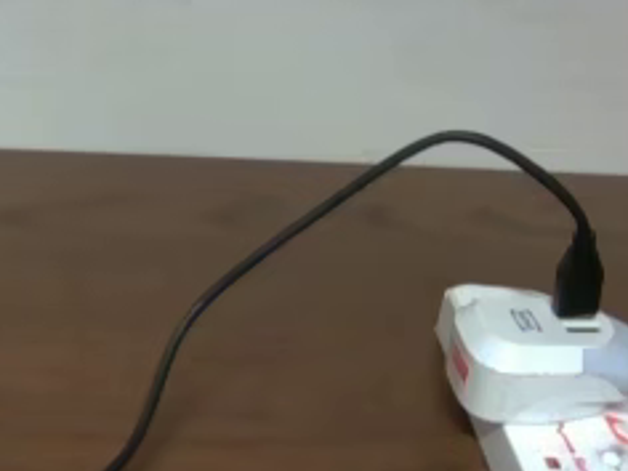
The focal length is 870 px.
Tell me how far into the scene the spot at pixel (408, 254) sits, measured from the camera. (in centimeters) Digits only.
51.9
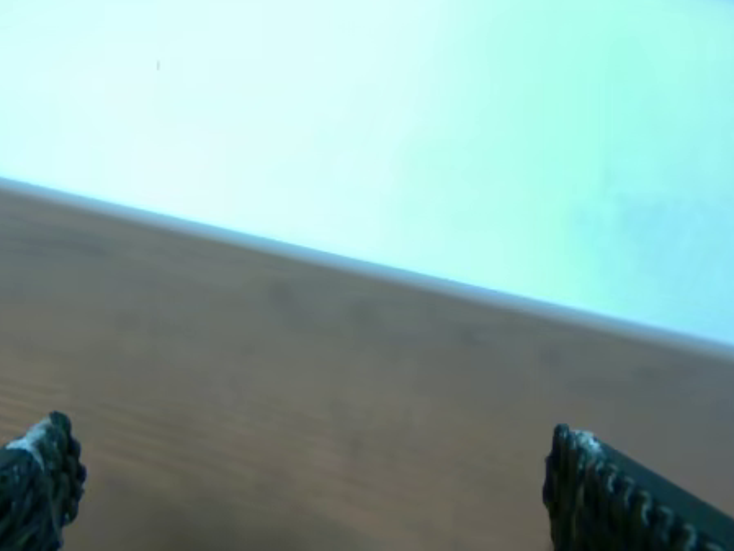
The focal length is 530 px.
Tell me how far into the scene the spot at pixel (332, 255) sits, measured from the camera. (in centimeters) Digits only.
62.7
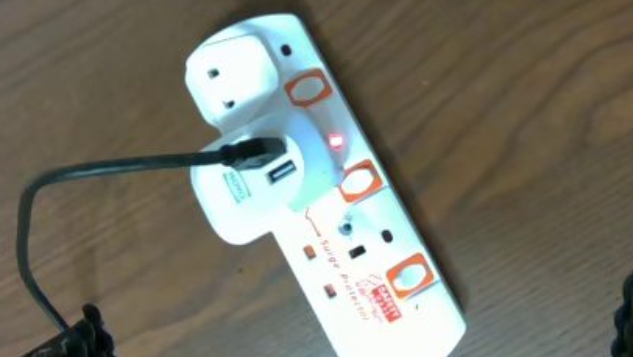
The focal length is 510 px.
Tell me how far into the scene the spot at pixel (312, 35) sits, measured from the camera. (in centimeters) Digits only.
28.7
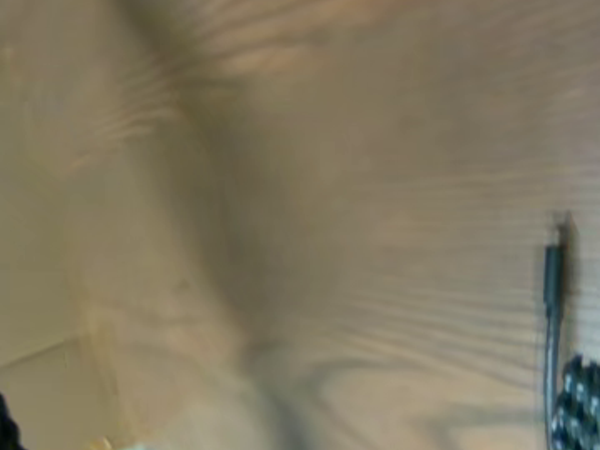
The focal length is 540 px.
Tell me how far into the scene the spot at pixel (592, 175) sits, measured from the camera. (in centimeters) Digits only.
19.7
